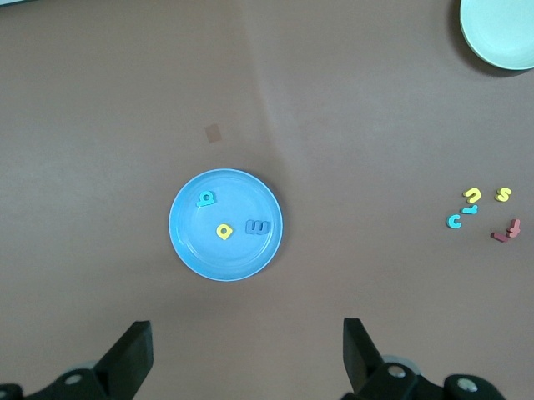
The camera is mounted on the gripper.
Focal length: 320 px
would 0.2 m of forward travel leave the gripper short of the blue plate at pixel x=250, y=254 yes
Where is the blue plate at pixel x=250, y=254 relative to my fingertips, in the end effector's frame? 0.024 m to the left / 0.066 m down / 0.414 m forward
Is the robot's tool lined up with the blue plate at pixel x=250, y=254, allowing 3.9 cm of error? no
